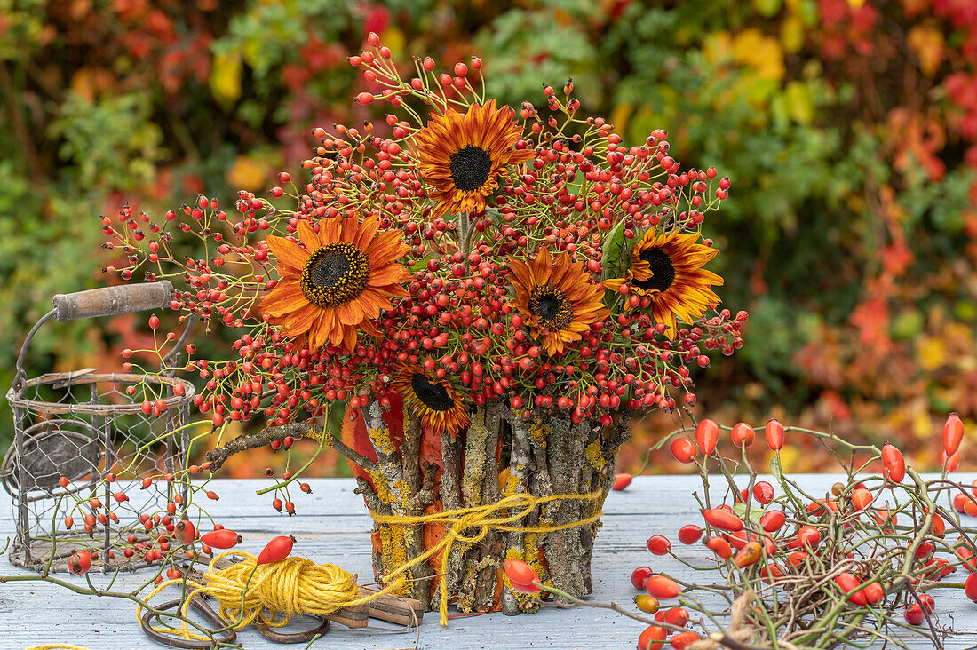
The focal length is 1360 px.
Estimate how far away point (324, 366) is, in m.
0.849
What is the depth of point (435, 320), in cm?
85.0
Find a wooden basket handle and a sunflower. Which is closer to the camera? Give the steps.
Wooden basket handle: at (111, 300), depth ≈ 94.6 cm
Sunflower: at (334, 281), depth ≈ 81.0 cm
Compare the depths: 81.0 < 94.6
Closer to the camera: sunflower
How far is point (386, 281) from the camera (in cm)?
81.0
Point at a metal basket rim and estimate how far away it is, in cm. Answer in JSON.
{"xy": [91, 380], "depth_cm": 100.9}
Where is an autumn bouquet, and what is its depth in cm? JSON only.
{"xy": [456, 318], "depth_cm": 82.4}
